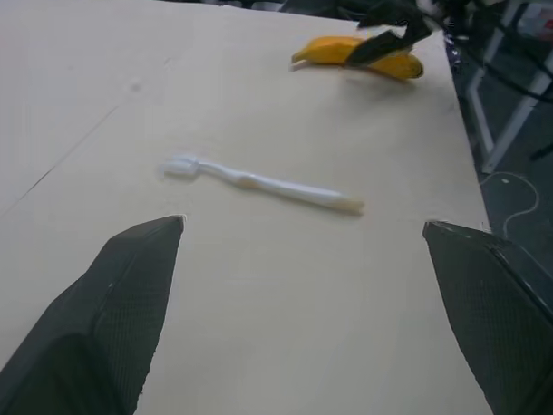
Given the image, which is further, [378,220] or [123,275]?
[378,220]

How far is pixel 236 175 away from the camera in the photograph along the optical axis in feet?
1.042

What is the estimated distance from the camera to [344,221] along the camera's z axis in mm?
287

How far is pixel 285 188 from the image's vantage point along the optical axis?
1.001 feet

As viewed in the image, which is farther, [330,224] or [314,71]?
[314,71]

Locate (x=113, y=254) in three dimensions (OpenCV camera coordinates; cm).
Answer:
(-3.3, 0.9, 7.2)

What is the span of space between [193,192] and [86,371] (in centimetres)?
25.6

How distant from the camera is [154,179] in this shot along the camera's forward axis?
1.053 feet

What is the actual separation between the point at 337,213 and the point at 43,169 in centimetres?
27.6

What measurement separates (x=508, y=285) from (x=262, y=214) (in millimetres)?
231

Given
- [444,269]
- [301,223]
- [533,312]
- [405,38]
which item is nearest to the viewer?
[533,312]

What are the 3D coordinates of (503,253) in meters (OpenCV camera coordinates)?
(0.046, 0.009, 0.071)

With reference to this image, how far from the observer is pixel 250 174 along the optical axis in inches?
12.52

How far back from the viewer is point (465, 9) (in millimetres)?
372

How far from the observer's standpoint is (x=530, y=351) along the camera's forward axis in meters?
0.061

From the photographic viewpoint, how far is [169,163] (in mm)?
337

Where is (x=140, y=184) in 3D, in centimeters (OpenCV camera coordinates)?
(-12.0, -2.1, 31.7)

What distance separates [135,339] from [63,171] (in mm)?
320

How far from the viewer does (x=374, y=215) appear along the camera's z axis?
0.961 ft

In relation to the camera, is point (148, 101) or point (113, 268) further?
point (148, 101)

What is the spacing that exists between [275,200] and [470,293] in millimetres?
229

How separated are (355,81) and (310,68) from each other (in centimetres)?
6.8

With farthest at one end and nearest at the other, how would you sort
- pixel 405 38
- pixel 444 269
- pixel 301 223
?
pixel 405 38 > pixel 301 223 > pixel 444 269
